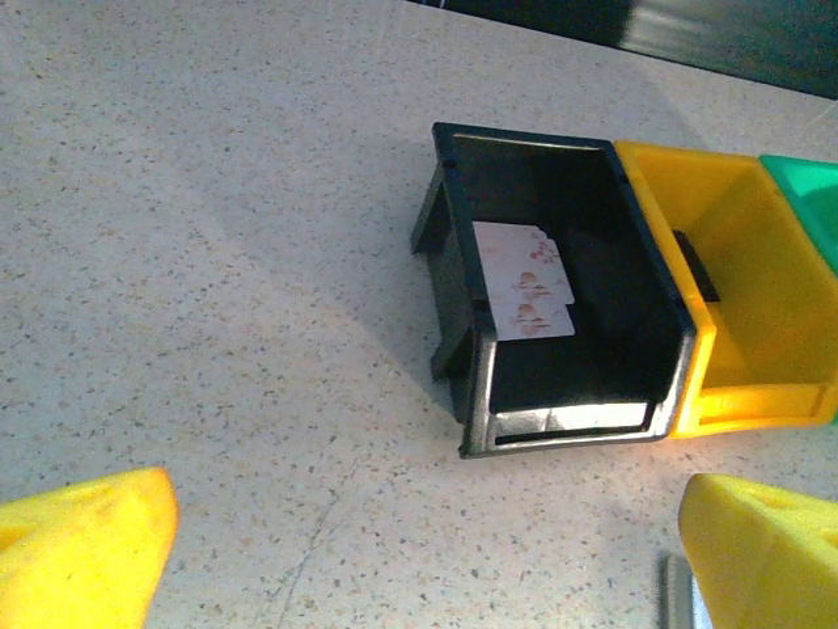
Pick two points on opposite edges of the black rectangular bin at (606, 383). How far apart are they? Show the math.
Actual size ≈ 18.1 cm
Edge pixels: (538, 135), (568, 442)
Apparent size = √((568 − 538)² + (442 − 135)²) = 308 px
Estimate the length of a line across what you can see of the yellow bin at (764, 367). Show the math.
Actual size ≈ 18.1 cm
Edge pixels: (715, 153), (767, 426)
Apparent size = √((767 − 715)² + (426 − 153)²) = 278 px
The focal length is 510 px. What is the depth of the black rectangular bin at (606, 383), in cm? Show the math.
Distance = focal length × actual size ÷ apparent size = 510 × 18.1 ÷ 308 = 30.0 cm
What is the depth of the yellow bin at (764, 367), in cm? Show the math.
Distance = focal length × actual size ÷ apparent size = 510 × 18.1 ÷ 278 = 33.2 cm
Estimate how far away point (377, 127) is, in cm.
39.9
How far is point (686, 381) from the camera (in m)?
0.267
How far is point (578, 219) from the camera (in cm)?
34.8
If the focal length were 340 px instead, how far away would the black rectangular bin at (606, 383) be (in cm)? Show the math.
Distance = focal length × actual size ÷ apparent size = 340 × 18.1 ÷ 308 = 20.0 cm
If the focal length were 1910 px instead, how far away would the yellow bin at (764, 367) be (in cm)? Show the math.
Distance = focal length × actual size ÷ apparent size = 1910 × 18.1 ÷ 278 = 124.4 cm
